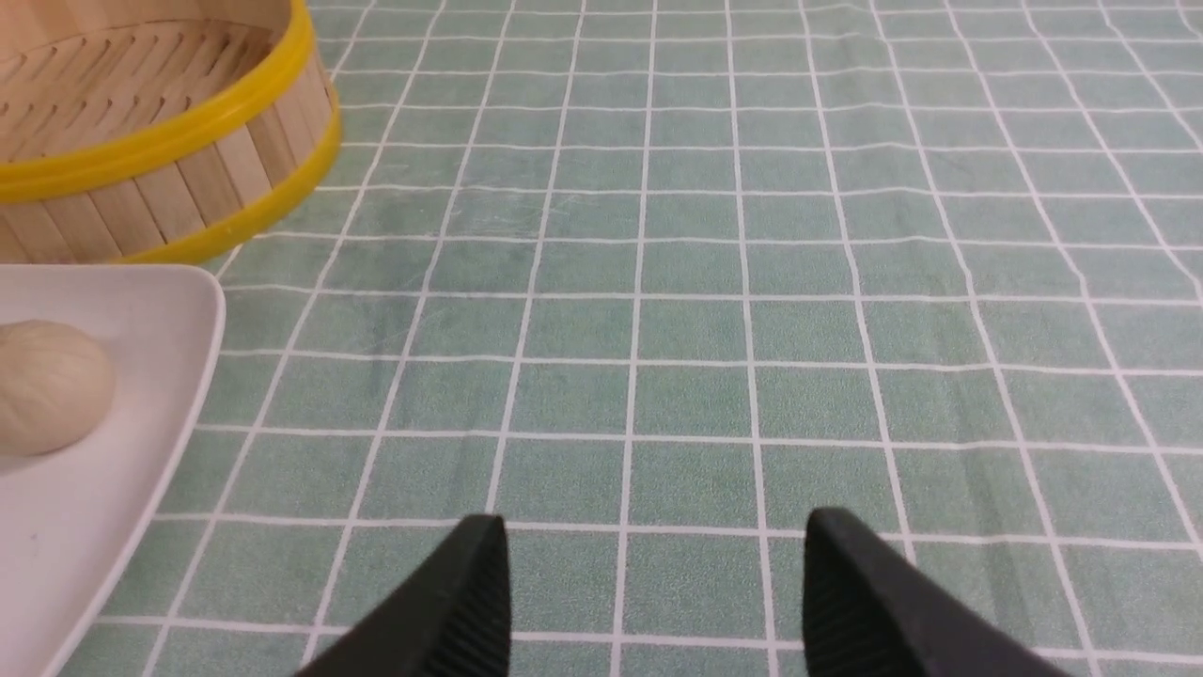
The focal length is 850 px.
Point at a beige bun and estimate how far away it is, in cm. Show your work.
Position in the image: (48, 385)
Edge pixels: (58, 322), (58, 450)
Span in the image = 450 - 322 = 128 px
Real span: about 4.7 cm
Distance from the camera = focal length * real span / span in the image = 850 * 4.7 / 128 = 31.2 cm
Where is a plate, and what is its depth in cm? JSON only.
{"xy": [141, 470], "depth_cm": 30.6}
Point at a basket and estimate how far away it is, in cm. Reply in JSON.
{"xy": [188, 142], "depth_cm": 36.6}
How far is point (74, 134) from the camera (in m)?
0.432
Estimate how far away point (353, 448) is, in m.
0.320
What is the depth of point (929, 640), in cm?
8.1
